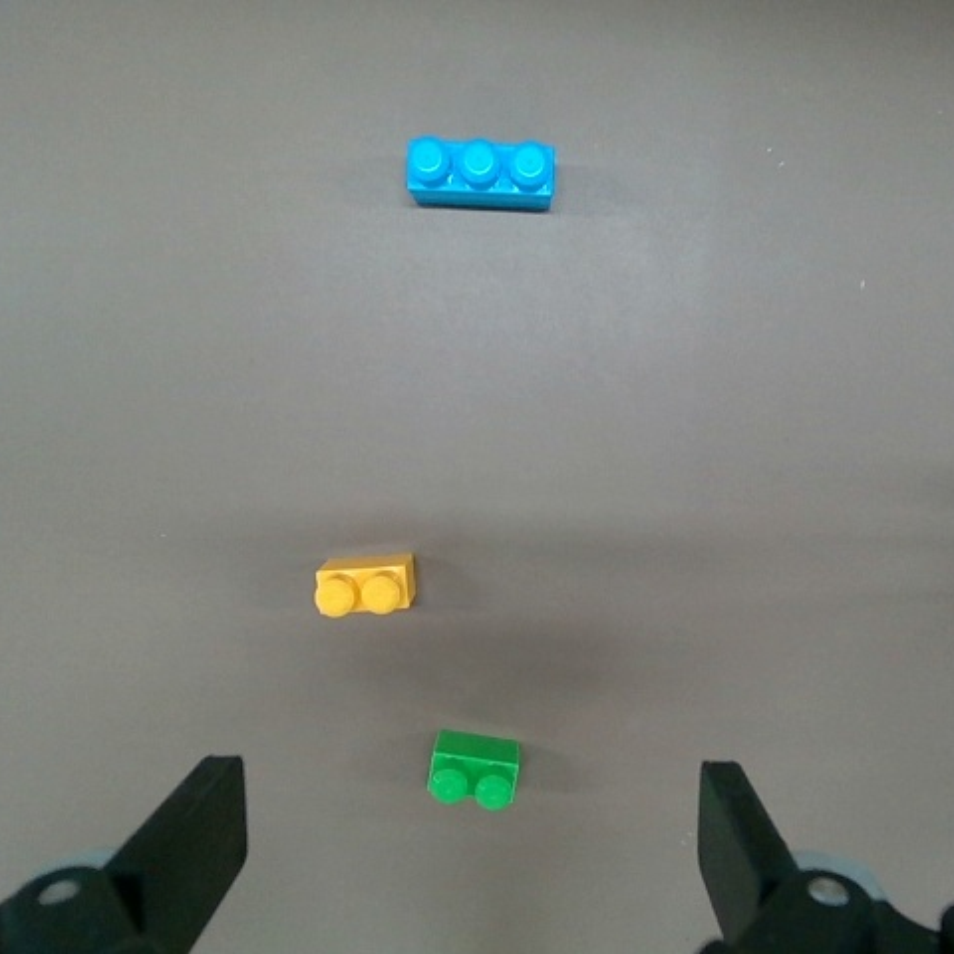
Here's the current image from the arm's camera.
Lateral shift needed to align the end effector with the yellow block in centimeters? Roughly is fine.
About 11 cm left.
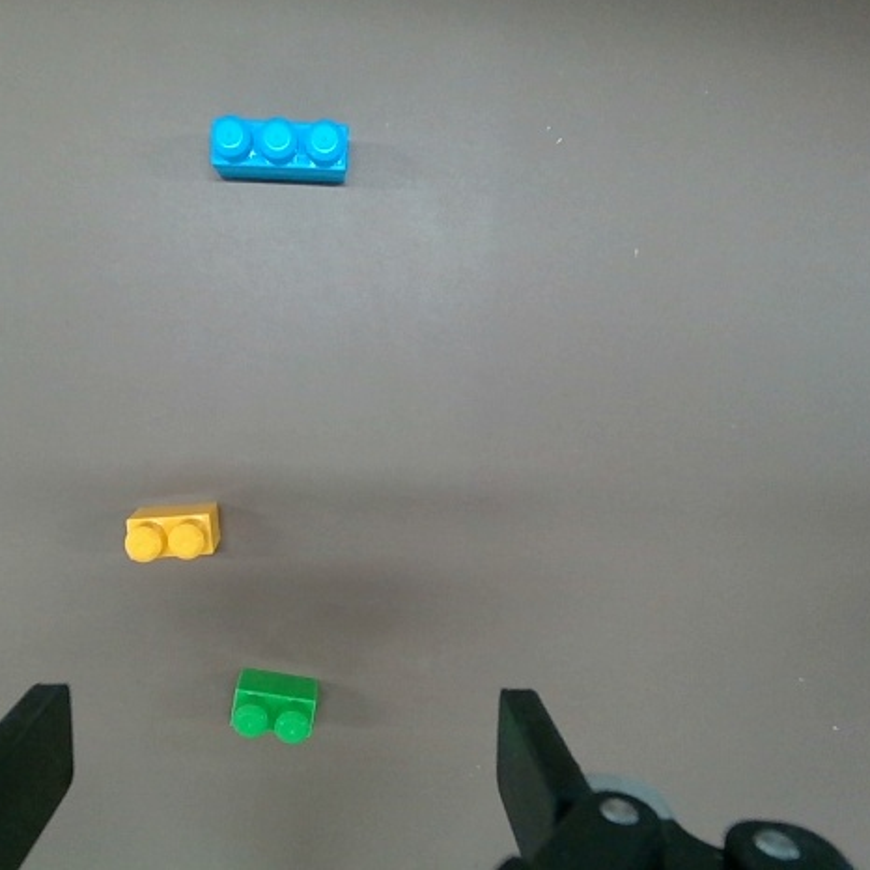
Lateral shift needed to align the end effector with the yellow block in centimeters? Roughly is fine.
About 12 cm left.
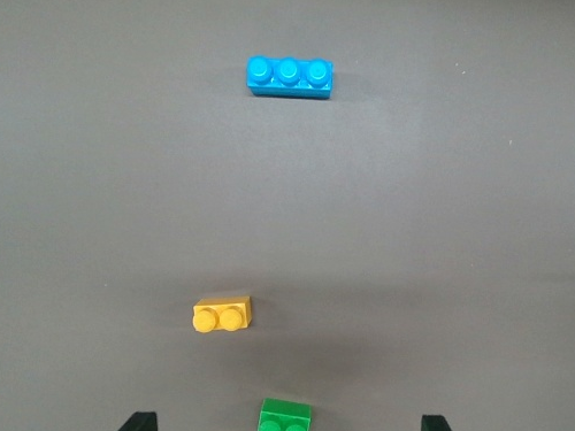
Lateral shift needed to align the end effector with the yellow block in centimeters? Roughly is fine.
About 10 cm left.
